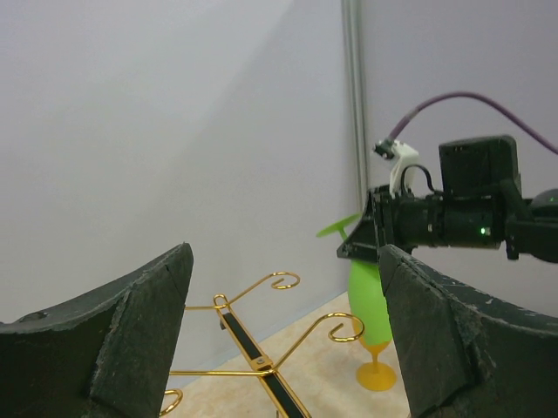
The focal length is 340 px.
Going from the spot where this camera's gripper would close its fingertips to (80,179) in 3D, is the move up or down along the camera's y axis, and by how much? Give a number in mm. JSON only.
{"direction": "up", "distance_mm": 69}

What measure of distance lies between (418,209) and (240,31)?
1.770ft

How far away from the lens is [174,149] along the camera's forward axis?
65.7 cm

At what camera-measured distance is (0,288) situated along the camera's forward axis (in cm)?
52.5

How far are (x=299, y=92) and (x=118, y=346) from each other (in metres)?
0.80

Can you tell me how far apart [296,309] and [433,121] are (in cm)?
57.8

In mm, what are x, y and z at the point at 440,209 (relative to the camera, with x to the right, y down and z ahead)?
(177, 0, 381)

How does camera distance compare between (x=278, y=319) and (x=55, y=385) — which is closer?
(x=55, y=385)

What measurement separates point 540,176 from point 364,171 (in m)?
0.41

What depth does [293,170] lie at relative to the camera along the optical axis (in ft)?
2.75

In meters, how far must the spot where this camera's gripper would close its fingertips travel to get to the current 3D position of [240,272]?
0.66

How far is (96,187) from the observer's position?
1.916ft

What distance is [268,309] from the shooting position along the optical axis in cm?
85.5

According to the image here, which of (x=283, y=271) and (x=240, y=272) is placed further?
(x=283, y=271)

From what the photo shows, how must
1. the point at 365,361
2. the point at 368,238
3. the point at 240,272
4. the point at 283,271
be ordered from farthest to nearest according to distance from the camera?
the point at 283,271
the point at 240,272
the point at 365,361
the point at 368,238

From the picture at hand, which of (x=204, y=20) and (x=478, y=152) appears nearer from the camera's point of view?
(x=478, y=152)

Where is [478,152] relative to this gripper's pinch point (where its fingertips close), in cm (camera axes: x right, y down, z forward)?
(19.5, -7.6, 19.0)

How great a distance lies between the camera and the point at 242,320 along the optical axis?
81.4 cm

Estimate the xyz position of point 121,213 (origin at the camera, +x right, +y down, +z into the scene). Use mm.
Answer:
(-294, 8, 615)

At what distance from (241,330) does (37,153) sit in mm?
426

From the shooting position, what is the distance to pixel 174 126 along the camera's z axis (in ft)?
2.13

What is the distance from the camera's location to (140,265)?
0.65 m

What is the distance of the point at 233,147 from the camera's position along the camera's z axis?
2.401 feet

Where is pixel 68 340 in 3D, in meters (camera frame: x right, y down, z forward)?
(-0.042, 0.026, 0.065)

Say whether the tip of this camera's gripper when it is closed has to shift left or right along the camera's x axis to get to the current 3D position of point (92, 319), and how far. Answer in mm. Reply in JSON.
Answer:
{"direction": "left", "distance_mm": 43}

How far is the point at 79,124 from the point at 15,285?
276 millimetres

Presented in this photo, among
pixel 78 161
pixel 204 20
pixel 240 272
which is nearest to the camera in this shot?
pixel 78 161
